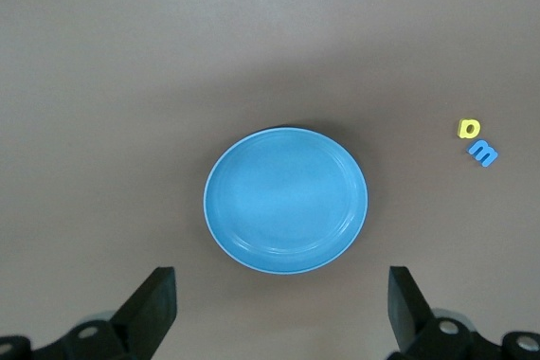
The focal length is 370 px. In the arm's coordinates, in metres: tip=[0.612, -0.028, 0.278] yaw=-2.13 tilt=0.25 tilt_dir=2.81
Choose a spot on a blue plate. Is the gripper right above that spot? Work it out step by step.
Blue plate: at (287, 199)
Where the gripper would land: (282, 110)
Error right in the image ≈ 0.001 m
Error up in the image ≈ -0.114 m
Image right, in the arm's axes = (cos(yaw), sin(yaw)) = (cos(-2.13), sin(-2.13)) = (-0.531, -0.848)
Image up, in the arm's axes = (-sin(yaw), cos(yaw)) = (0.848, -0.531)
Move = error right × image right + error up × image up = 0.001 × (-0.531, -0.848) + (-0.114) × (0.848, -0.531) = (-0.097, 0.060) m
New position = tip + move = (0.612, -0.028) + (-0.097, 0.060) = (0.515, 0.032) m
Distance to move = √((-0.097)² + 0.060²) = 0.114 m
Lined up (within 0.02 m)? 0.114 ≥ 0.02, so no
